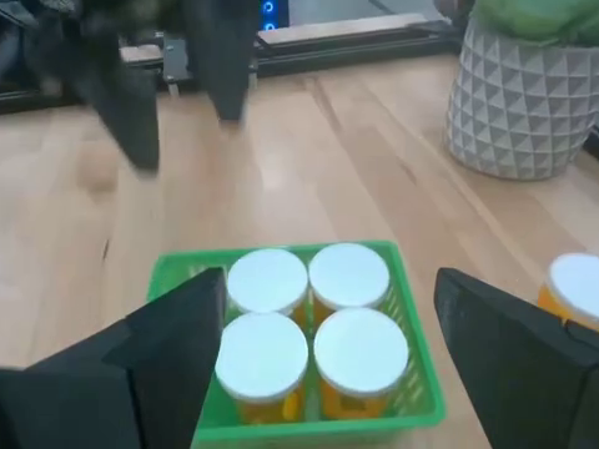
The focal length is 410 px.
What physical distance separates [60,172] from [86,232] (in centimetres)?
10.8

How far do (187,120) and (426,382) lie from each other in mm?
409

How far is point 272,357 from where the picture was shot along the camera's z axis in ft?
0.62

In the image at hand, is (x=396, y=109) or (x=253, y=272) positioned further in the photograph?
(x=396, y=109)

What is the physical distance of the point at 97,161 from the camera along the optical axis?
430mm

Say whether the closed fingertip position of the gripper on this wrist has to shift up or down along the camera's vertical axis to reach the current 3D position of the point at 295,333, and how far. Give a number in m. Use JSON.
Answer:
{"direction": "down", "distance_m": 0.035}

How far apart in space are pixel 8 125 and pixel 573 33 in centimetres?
59.7

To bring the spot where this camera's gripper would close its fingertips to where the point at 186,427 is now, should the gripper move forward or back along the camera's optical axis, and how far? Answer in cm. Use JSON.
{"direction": "back", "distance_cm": 3.2}

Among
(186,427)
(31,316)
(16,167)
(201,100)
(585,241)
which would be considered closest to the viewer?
(186,427)

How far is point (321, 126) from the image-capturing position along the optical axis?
1.539ft

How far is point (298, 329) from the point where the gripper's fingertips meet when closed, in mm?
97

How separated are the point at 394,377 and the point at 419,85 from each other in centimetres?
45.3

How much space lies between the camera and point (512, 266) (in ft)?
1.03

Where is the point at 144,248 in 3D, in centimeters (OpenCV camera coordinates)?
(-13.0, 2.0, 33.7)

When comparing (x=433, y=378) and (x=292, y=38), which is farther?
(x=292, y=38)

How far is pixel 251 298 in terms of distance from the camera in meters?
0.22

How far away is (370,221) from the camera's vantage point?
353 millimetres

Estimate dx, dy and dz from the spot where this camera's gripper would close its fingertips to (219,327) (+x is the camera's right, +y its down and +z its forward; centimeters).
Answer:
(-2.8, 0.6, -1.4)

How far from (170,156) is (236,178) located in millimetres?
86

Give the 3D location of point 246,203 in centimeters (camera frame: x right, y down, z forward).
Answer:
(-4.9, -1.9, 37.4)

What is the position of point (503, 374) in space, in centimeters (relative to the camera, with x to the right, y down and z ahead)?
(3.9, 2.9, 7.8)

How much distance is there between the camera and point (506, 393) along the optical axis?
7.8cm

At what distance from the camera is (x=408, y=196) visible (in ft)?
1.24

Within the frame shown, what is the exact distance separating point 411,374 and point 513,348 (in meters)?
0.14

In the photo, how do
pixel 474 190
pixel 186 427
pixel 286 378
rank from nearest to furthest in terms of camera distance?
1. pixel 186 427
2. pixel 286 378
3. pixel 474 190

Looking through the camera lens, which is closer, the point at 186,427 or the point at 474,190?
the point at 186,427

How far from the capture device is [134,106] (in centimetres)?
19.7
